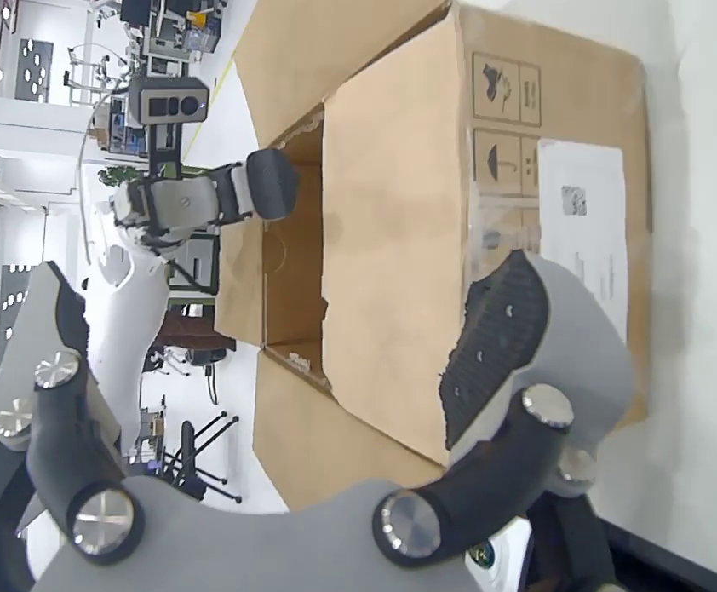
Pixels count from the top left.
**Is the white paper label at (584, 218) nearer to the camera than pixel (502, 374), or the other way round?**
pixel (502, 374)

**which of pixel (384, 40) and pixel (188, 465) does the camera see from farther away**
pixel (188, 465)

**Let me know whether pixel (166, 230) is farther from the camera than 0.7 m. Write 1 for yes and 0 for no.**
0

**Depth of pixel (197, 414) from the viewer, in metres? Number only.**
3.84

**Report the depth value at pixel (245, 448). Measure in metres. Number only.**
2.91

